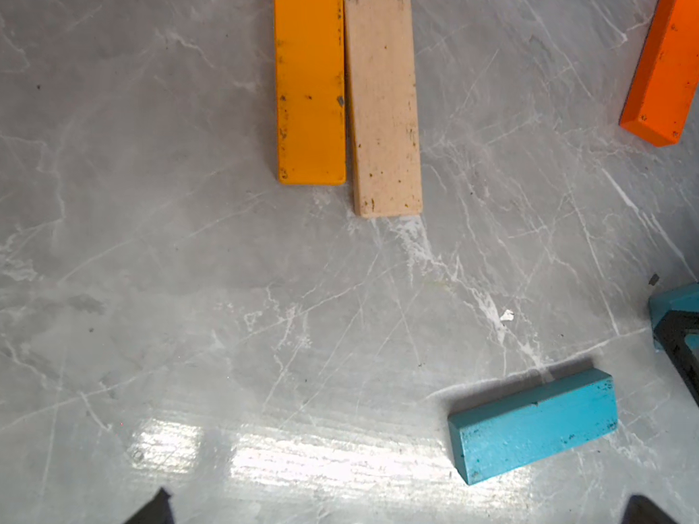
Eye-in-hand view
Point (169, 265) sits 20.2 centimeters from the camera.
Seen from the camera, point (43, 280) lies at a depth of 19.6 centimeters.
From the viewpoint of this photo, point (594, 214) is 23.2 centimeters away.
